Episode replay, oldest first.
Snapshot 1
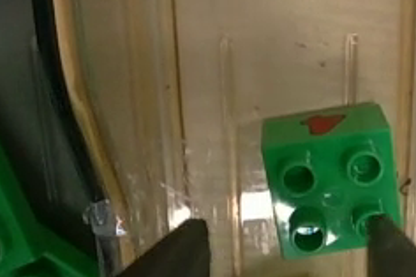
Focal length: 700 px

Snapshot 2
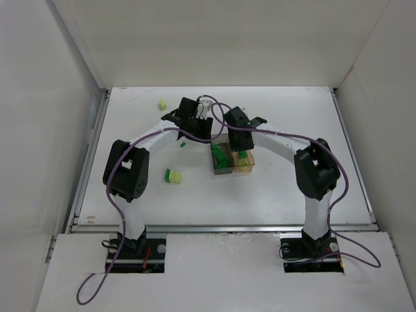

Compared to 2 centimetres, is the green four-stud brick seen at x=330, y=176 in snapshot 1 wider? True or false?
True
